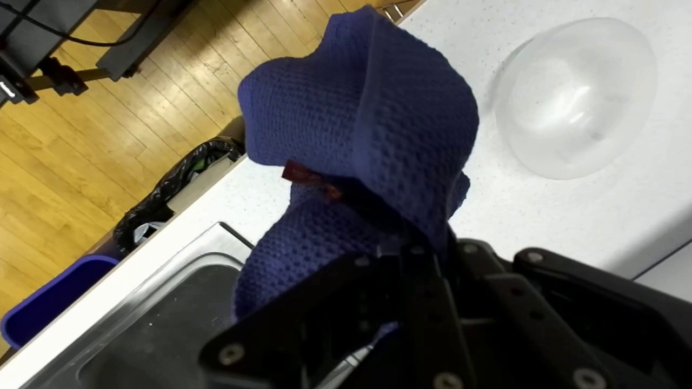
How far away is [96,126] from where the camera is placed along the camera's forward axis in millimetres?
1329

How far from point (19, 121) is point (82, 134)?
19.6cm

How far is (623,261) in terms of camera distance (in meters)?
0.71

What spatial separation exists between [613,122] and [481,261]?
21.60 inches

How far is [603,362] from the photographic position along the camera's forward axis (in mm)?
74

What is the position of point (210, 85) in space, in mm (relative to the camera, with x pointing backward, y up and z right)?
(-1307, 359, -455)

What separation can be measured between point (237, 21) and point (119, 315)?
3.182ft

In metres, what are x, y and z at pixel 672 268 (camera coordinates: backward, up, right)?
(-0.698, -0.130, 0.569)

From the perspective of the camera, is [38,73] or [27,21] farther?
[38,73]

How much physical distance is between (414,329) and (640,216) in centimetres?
76.4

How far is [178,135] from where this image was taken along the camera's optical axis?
4.456 ft

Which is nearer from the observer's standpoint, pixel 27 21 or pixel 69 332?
pixel 27 21

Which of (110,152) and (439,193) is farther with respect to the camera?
(110,152)

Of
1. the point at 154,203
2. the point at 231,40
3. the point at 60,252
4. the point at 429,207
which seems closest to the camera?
the point at 429,207

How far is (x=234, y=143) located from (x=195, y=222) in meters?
0.41

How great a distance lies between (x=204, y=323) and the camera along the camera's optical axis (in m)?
0.63

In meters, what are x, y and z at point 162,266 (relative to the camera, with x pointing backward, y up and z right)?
(-0.575, -0.104, -0.269)

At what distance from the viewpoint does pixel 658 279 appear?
69.7cm

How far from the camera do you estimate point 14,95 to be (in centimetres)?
48.0

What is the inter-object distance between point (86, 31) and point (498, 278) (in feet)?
4.94

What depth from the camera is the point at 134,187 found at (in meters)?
1.42

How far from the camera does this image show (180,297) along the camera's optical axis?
605 millimetres

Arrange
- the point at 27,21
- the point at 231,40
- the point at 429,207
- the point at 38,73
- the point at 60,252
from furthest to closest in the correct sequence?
the point at 60,252
the point at 231,40
the point at 38,73
the point at 27,21
the point at 429,207
